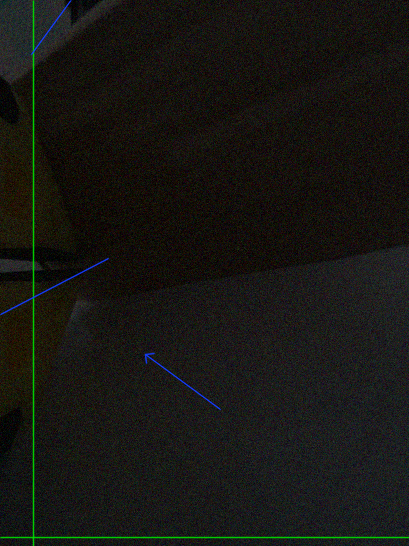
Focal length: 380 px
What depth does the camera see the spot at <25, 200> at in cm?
It's about 6.9 centimetres away.
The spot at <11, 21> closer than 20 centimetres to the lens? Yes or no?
no
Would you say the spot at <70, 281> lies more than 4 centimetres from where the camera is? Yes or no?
yes
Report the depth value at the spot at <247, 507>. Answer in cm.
The depth is 4.0 centimetres.
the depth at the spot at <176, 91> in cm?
It's about 6.9 centimetres away.
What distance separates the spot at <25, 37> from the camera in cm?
About 52.6 centimetres.
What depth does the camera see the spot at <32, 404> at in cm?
Approximately 6.6 centimetres.
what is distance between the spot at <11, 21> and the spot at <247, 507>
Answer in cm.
Roughly 67.7 centimetres.
